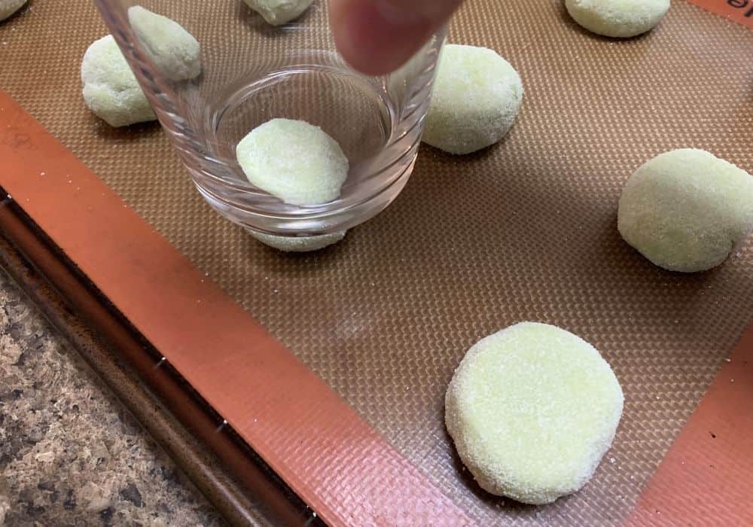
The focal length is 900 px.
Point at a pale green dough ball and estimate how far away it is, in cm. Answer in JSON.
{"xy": [532, 411], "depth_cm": 22.9}
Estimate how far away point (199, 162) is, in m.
0.245
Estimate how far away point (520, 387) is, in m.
0.232
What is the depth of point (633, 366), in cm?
24.9
